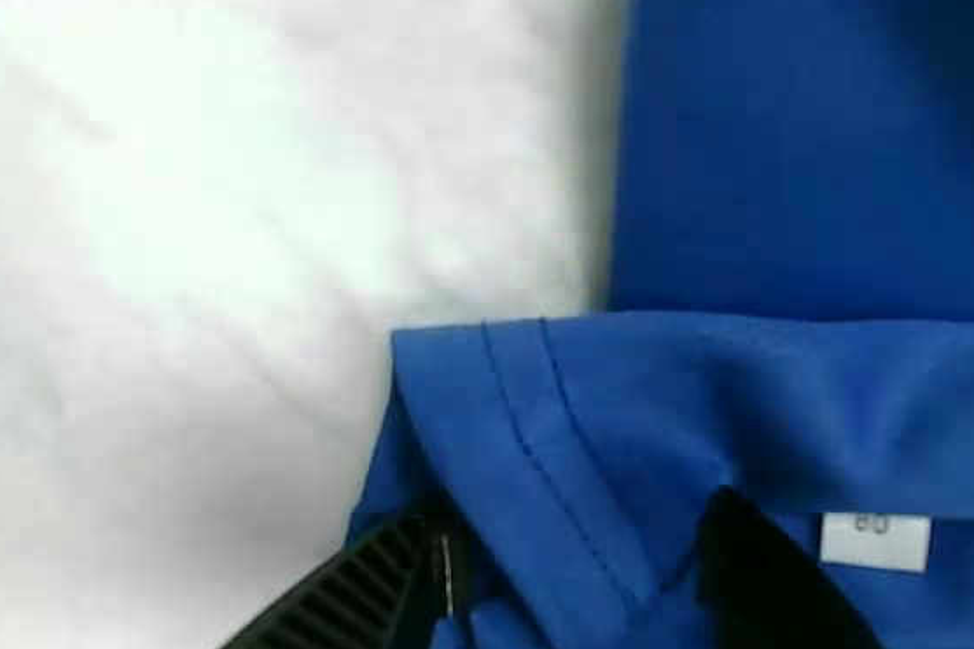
Along its longest axis, how long is the size tag at (873, 532)? Answer in millimetres. 18 mm
If I'm looking through this camera, how far away is the size tag at (873, 532)? Answer in millimetres. 125 mm
